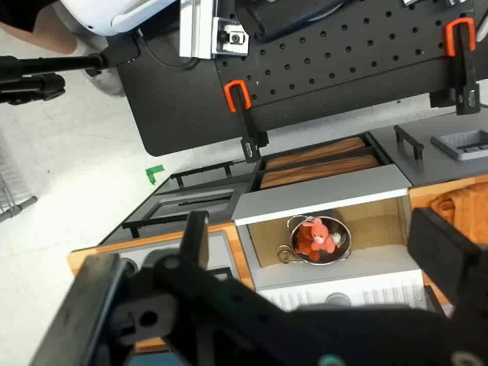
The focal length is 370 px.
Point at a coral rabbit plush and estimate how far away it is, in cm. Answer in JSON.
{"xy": [323, 239], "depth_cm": 75.5}
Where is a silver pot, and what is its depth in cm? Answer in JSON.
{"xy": [288, 255], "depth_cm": 84.1}
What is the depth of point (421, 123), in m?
1.09
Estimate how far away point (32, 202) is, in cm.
145.0
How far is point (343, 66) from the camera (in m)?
0.46
